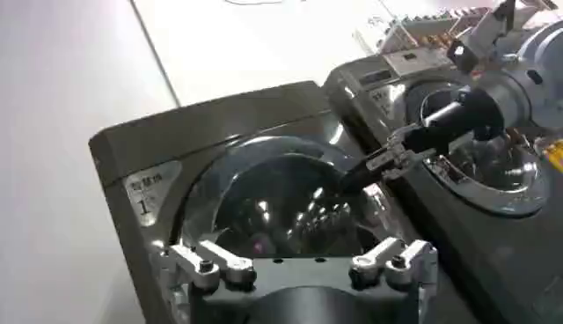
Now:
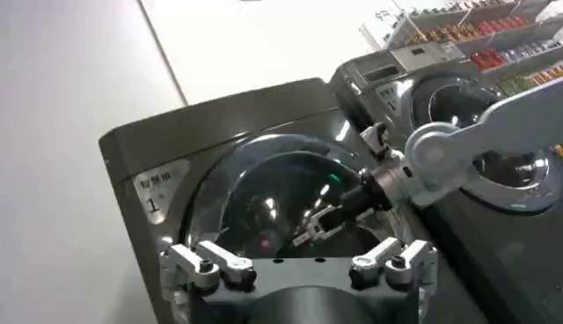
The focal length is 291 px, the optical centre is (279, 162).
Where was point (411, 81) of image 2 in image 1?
[403, 85]
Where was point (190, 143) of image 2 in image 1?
[182, 144]
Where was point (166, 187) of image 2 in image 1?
[158, 188]
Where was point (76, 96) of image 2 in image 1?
[66, 96]
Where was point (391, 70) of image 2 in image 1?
[384, 75]
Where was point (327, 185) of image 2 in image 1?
[321, 188]
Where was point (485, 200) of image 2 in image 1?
[475, 203]
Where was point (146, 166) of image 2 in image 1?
[137, 168]
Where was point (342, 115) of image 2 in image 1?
[335, 118]
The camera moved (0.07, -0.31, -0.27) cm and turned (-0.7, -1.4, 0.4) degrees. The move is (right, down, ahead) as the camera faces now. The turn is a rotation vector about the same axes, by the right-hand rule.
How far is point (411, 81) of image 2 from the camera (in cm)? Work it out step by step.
Same point in image 1: (403, 85)
Lens distortion: small
With the camera's turn undone = (403, 85) rotated by (0.7, 1.4, -0.4) degrees = (411, 79)
Disparity in y = 79 - 81 = -2 px, too small to triangulate
Estimated depth ≈ 105.1 cm
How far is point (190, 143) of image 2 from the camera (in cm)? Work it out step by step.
Same point in image 1: (182, 144)
Lens distortion: small
With the camera's turn undone = (182, 144) rotated by (0.7, 1.4, -0.4) degrees = (190, 141)
Disparity in y = 141 - 143 = -2 px, too small to triangulate
Estimated depth ≈ 70.6 cm
